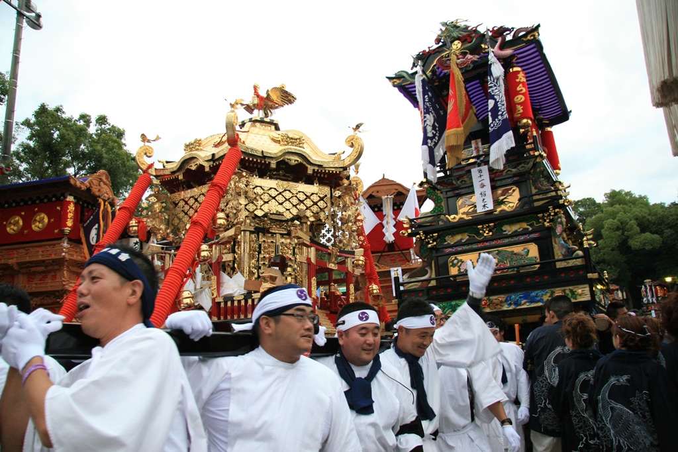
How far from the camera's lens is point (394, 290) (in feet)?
42.0

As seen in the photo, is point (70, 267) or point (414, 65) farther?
point (414, 65)

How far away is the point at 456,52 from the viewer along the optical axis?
13.9 m

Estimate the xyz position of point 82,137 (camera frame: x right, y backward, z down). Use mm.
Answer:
(-9710, -18047, -3333)

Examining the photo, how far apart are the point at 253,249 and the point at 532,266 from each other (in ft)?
22.2

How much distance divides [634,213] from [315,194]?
2471cm

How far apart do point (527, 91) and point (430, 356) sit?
1234cm

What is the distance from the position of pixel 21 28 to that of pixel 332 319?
9.60 m

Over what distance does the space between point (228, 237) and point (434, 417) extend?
6761mm

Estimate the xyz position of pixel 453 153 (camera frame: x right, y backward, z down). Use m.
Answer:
(3.25, -13.51, -2.04)

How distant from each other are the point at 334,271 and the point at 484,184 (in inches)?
191

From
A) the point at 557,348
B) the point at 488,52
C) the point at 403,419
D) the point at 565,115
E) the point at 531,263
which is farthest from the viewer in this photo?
the point at 565,115

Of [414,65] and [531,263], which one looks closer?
[531,263]

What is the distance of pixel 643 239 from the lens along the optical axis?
85.5 ft

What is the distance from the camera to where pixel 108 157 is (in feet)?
60.6

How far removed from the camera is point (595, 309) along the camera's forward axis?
10.6 meters

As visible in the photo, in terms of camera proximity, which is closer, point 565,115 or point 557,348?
point 557,348

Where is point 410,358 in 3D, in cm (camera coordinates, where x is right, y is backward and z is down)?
(54, -358, 100)

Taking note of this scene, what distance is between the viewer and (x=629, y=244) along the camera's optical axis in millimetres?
26734

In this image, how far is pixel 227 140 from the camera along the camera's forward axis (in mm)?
8422

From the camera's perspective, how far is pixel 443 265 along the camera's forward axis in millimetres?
13414

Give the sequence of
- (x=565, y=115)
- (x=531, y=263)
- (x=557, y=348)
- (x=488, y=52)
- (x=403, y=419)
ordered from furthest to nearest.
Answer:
(x=565, y=115) > (x=488, y=52) > (x=531, y=263) > (x=557, y=348) > (x=403, y=419)

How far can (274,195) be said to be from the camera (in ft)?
32.8
